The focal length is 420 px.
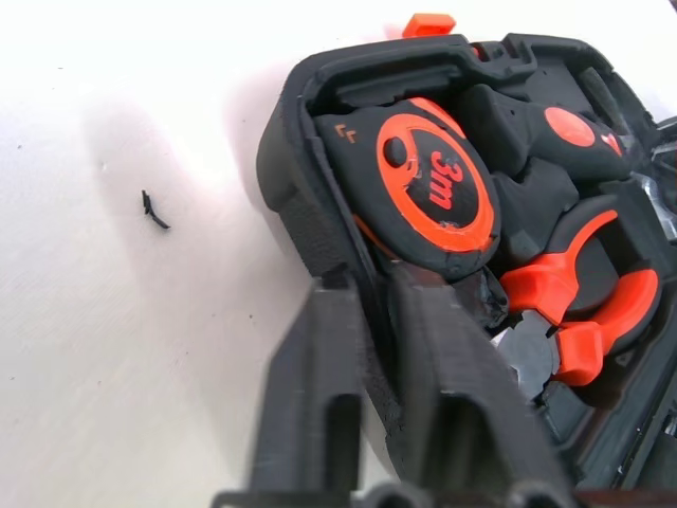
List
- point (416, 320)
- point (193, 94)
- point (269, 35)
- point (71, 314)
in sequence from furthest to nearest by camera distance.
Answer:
point (269, 35), point (193, 94), point (71, 314), point (416, 320)

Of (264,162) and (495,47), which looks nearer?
(264,162)

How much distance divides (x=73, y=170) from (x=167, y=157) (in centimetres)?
2.4

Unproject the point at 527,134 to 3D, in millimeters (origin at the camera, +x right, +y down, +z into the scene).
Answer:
(65, -41, 143)

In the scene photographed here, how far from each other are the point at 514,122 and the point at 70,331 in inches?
5.70

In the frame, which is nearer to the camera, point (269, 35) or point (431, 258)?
point (431, 258)

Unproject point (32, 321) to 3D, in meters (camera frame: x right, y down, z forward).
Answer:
(-0.068, 0.015, 0.092)

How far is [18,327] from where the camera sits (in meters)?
0.090

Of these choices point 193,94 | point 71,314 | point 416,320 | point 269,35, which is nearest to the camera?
point 416,320

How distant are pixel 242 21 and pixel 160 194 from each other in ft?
0.241

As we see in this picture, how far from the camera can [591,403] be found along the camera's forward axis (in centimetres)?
13.1

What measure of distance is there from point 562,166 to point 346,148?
0.090 metres

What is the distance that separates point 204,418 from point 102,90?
93mm

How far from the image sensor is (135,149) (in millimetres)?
114

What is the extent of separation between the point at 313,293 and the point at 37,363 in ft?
0.205

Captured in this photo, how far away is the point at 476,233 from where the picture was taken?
4.61 inches

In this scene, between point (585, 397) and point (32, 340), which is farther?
point (585, 397)

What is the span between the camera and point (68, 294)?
0.317 feet

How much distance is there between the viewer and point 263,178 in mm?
116

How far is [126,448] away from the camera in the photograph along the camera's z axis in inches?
3.64

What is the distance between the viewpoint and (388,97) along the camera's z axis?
0.404 ft

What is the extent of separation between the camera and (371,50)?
0.119 m

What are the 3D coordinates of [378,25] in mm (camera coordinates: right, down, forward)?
(17, -99, 180)
